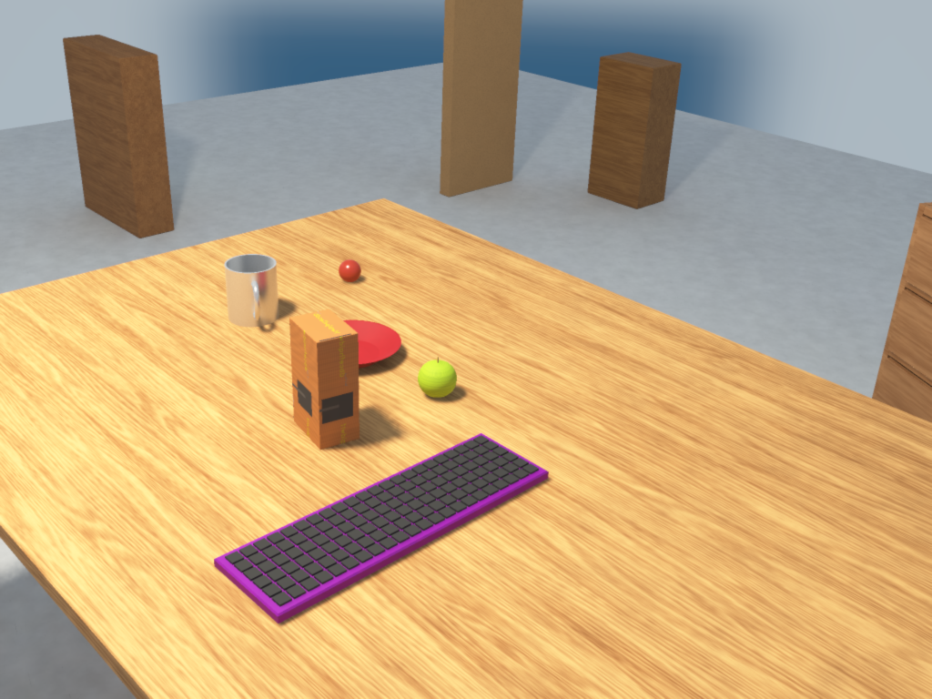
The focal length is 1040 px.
(1) How far into the scene is the mug at [251, 289], counting from the camera, in feet? Round it. Number only.
Solution: 6
(2) depth of the surface at [180, 477]
Give it in feet. Round it. Number only.
Solution: 5
(3) Given the ball at [349, 270] and the box at [325, 378], return the one farther from the camera.
Solution: ball
(4) Which of these two is further from the camera: the surface at [295, 580], the surface at [693, 152]?
Solution: surface at [693, 152]
